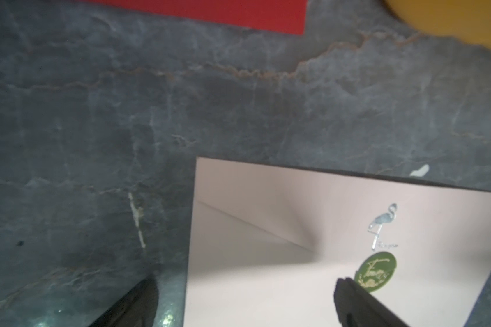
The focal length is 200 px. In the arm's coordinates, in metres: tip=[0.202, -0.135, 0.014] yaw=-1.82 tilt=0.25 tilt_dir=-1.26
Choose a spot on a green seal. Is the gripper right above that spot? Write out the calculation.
Green seal: pixel (376, 272)
Where the gripper would land: (241, 272)
Offset right in the picture ≈ 0.087 m
Offset up in the picture ≈ -0.016 m
Picture right, in the arm's axes = (cos(yaw), sin(yaw)) = (cos(-1.82), sin(-1.82)) = (-0.247, -0.969)
Picture up, in the arm's axes = (-sin(yaw), cos(yaw)) = (0.969, -0.247)
Move = offset right × picture right + offset up × picture up = 0.087 × (-0.247, -0.969) + (-0.016) × (0.969, -0.247) = (-0.037, -0.080) m
New position = tip + move = (0.202, -0.135) + (-0.037, -0.080) = (0.165, -0.215) m
Length of the move = √((-0.037)² + (-0.080)²) = 0.088 m
Lined up (within 0.02 m)? 0.088 ≥ 0.02, so no
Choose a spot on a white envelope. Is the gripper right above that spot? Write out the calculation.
White envelope: pixel (280, 236)
Where the gripper would land: (241, 272)
Offset right in the picture ≈ 0.021 m
Offset up in the picture ≈ 0.018 m
Picture right, in the arm's axes = (cos(yaw), sin(yaw)) = (cos(-1.82), sin(-1.82)) = (-0.247, -0.969)
Picture up, in the arm's axes = (-sin(yaw), cos(yaw)) = (0.969, -0.247)
Move = offset right × picture right + offset up × picture up = 0.021 × (-0.247, -0.969) + 0.018 × (0.969, -0.247) = (0.012, -0.025) m
New position = tip + move = (0.202, -0.135) + (0.012, -0.025) = (0.214, -0.160) m
Length of the move = √(0.012² + (-0.025)²) = 0.028 m
Lined up (within 0.02 m)? 0.028 ≥ 0.02, so no
